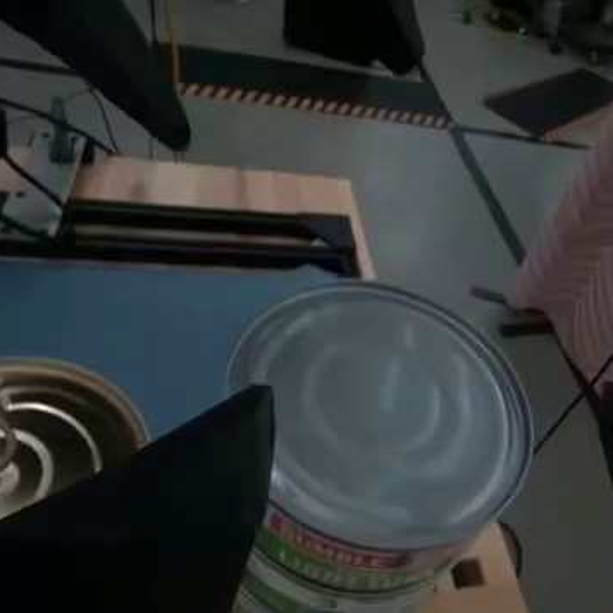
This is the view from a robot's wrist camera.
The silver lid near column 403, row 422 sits 36 mm from the gripper's fingertips.
